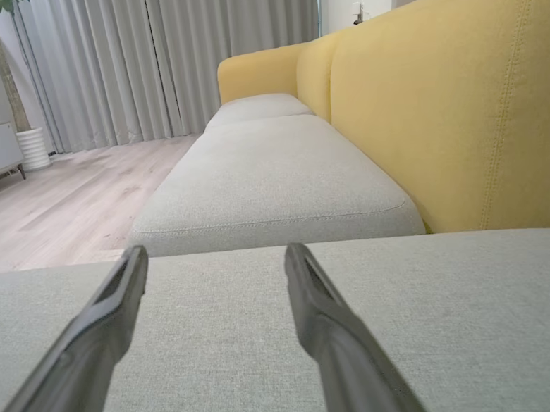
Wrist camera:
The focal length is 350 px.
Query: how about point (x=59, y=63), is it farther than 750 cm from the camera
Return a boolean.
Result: False
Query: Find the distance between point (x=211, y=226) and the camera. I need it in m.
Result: Roughly 0.629 m
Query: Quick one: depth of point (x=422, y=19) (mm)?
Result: Roughly 739 mm
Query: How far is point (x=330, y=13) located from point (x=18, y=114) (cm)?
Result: Roughly 271.0 cm
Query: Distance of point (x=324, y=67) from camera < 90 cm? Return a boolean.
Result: False
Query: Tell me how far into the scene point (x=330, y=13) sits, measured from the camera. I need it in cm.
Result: Roughly 280.1 cm
